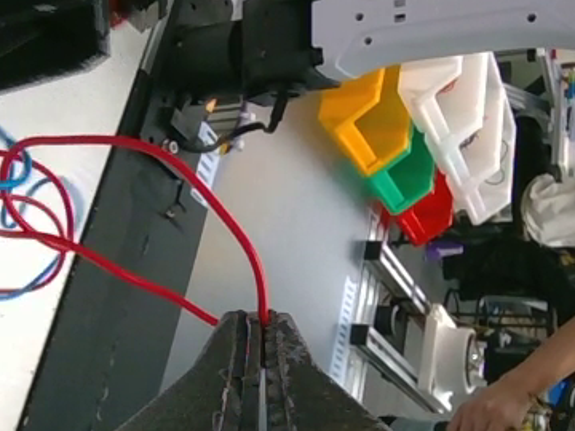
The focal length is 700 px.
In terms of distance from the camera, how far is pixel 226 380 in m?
0.10

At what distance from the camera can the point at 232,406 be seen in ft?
0.29

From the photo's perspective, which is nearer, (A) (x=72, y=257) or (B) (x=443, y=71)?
(A) (x=72, y=257)

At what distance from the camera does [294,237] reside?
2.627 feet

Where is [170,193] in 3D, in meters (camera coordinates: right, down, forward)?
(-0.100, -0.018, 0.589)

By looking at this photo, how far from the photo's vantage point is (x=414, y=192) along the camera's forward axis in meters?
1.00

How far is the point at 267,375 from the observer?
10.3 cm

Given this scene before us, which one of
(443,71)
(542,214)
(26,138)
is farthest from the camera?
(542,214)

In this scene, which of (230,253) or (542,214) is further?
(542,214)

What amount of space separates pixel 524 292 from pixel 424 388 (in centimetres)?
316.2

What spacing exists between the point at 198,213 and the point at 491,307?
12.102ft

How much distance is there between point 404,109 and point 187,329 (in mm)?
449

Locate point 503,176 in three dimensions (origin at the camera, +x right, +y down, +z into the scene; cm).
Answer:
(34.3, -6.1, 111.1)

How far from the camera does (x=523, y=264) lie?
160.54 inches

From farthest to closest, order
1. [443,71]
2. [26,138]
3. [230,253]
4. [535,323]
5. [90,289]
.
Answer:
[535,323]
[443,71]
[230,253]
[90,289]
[26,138]

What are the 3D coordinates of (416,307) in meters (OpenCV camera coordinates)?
(0.214, 0.154, 1.159)

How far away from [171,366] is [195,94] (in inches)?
9.17

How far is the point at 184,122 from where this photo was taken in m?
0.59

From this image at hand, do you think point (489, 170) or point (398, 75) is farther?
point (489, 170)

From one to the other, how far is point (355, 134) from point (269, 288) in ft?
0.77

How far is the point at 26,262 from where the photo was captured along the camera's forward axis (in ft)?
1.47

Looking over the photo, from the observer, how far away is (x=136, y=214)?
551 millimetres

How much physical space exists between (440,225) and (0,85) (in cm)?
98.5
